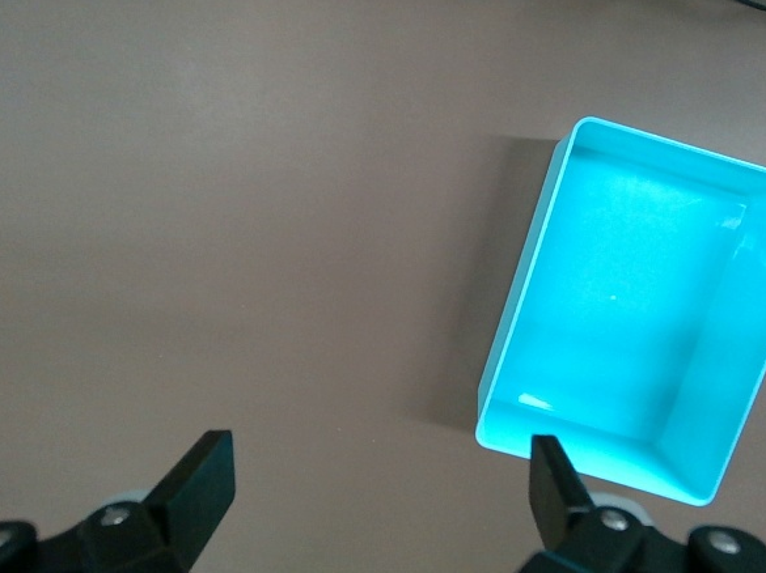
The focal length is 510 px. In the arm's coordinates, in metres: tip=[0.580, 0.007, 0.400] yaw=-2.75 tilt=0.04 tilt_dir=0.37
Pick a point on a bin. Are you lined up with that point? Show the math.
Bin: at (515, 300)
Where the gripper would land: (421, 272)
Offset right in the image ~ 0.094 m
Offset up in the image ~ -0.019 m
Image right, in the arm's axes = (cos(yaw), sin(yaw)) = (cos(-2.75), sin(-2.75)) = (-0.924, -0.382)
Image up, in the arm's axes = (-sin(yaw), cos(yaw)) = (0.382, -0.924)
Move = offset right * image right + offset up * image up = 0.094 * (-0.924, -0.382) + (-0.019) * (0.382, -0.924) = (-0.094, -0.018) m
New position = tip + move = (0.580, 0.007) + (-0.094, -0.018) = (0.486, -0.011) m
Length of the move = sqrt((-0.094)**2 + (-0.018)**2) = 0.096 m
Lined up (within 0.02 m)? 0.096 >= 0.02, so no
